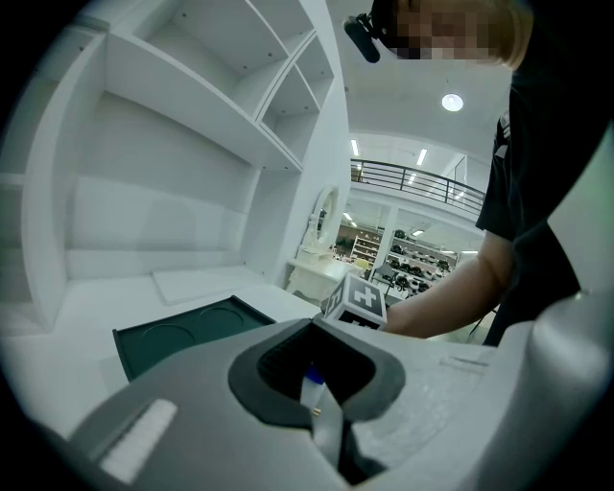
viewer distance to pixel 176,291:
31.9 centimeters.
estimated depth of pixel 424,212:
320.4 centimeters.
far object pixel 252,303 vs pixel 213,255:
Pixel 213,255.
